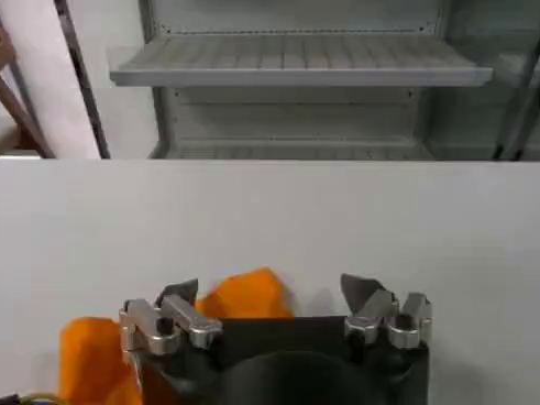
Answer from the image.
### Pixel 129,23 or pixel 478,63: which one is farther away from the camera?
pixel 129,23

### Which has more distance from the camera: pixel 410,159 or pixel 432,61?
pixel 410,159

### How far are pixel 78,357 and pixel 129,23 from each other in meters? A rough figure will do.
1.19

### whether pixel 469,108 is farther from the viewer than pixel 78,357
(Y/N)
Y

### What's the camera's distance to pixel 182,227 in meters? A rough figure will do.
0.28

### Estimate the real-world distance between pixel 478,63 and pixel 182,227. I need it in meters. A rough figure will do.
0.94

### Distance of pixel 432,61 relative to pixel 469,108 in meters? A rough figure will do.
0.18

